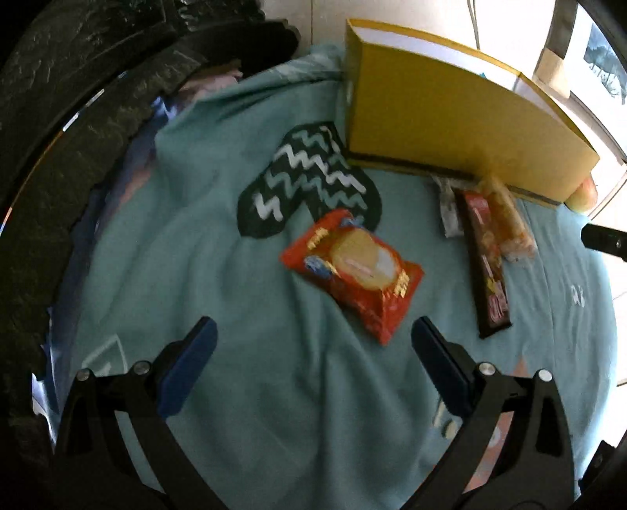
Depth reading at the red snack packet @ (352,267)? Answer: Somewhere near 15 cm.
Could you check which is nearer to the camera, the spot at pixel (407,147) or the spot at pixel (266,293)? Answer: That would be the spot at pixel (266,293).
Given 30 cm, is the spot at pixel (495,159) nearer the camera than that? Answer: Yes
